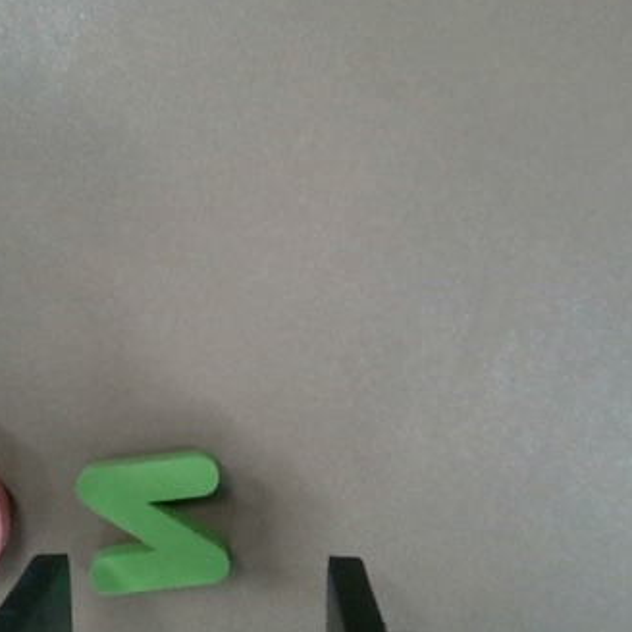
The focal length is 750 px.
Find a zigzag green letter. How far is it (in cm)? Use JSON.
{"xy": [157, 523], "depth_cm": 16.5}
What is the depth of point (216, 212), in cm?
16.8
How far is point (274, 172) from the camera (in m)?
0.168
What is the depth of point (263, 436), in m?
0.173
